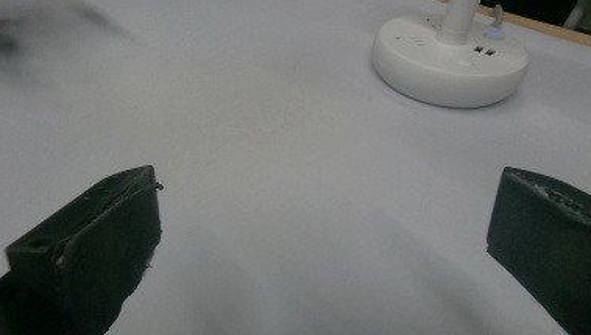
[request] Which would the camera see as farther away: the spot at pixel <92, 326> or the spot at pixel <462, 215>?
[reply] the spot at pixel <462, 215>
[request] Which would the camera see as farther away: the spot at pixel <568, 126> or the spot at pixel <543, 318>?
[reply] the spot at pixel <568, 126>
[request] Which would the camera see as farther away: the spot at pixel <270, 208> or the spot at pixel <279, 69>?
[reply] the spot at pixel <279, 69>
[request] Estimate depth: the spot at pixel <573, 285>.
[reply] approx. 68 millimetres
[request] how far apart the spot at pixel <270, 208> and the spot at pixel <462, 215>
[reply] approx. 102 millimetres
